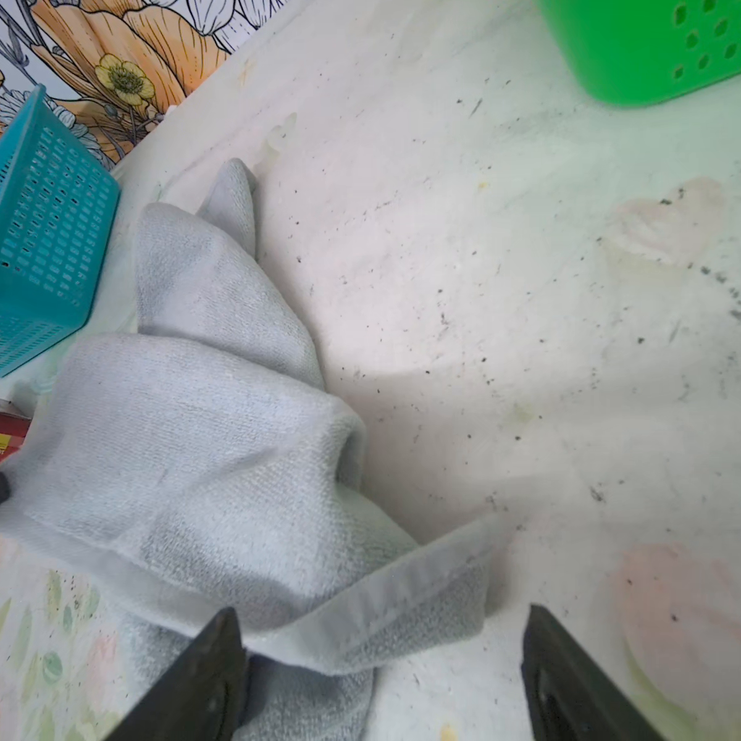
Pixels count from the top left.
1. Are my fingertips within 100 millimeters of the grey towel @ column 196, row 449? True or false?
False.
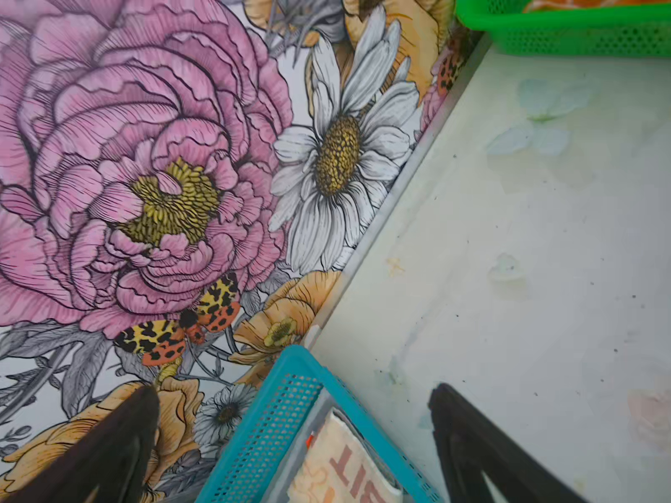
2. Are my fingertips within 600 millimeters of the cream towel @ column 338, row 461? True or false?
True.
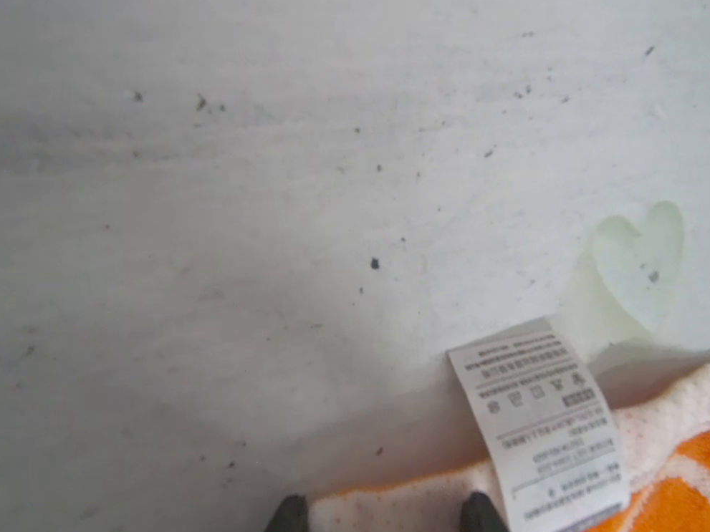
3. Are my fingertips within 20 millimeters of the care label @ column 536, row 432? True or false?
False.
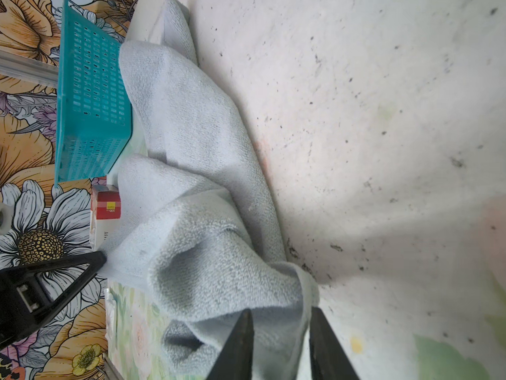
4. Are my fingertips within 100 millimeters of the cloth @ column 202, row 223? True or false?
True.
